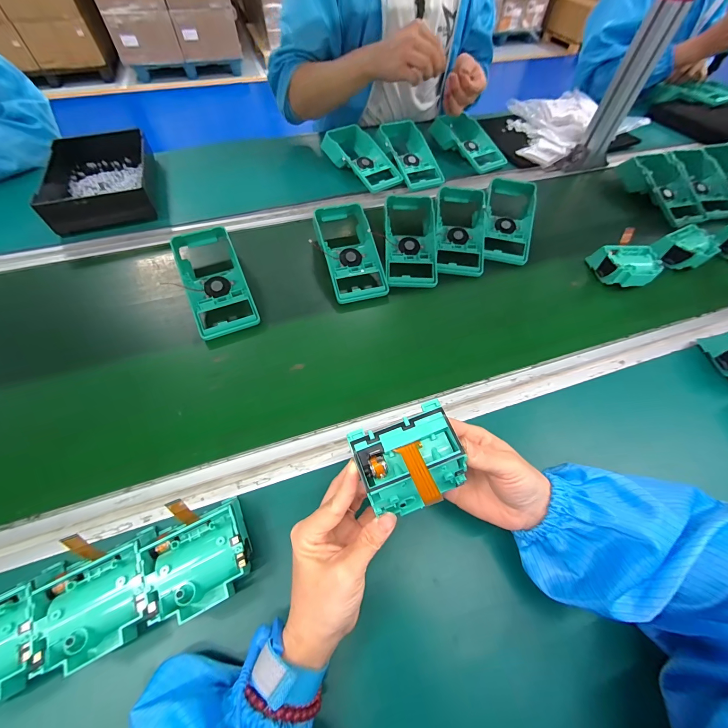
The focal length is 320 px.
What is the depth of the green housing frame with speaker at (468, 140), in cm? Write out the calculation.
Edge pixels: (442, 115), (490, 172)
Actual span: about 16.4 cm
Span in pixels = sqrt((490 - 442)^2 + (172 - 115)^2) = 75 px
Distance from the camera = focal length * actual span / span in pixels = 320 * 16.4 / 75 = 70.0 cm
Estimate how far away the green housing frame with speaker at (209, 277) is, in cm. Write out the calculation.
Edge pixels: (196, 232), (232, 333)
Actual span: about 15.6 cm
Span in pixels = sqrt((232 - 196)^2 + (333 - 232)^2) = 107 px
Distance from the camera = focal length * actual span / span in pixels = 320 * 15.6 / 107 = 46.7 cm
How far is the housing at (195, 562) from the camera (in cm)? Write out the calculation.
Edge pixels: (236, 498), (148, 626)
Actual span: about 13.3 cm
Span in pixels = sqrt((236 - 148)^2 + (626 - 498)^2) = 155 px
Distance from the camera = focal length * actual span / span in pixels = 320 * 13.3 / 155 = 27.5 cm
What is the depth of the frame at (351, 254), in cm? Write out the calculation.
Edge pixels: (334, 206), (365, 300)
Actual span: about 15.7 cm
Span in pixels = sqrt((365 - 334)^2 + (300 - 206)^2) = 99 px
Distance from the camera = focal length * actual span / span in pixels = 320 * 15.7 / 99 = 50.7 cm
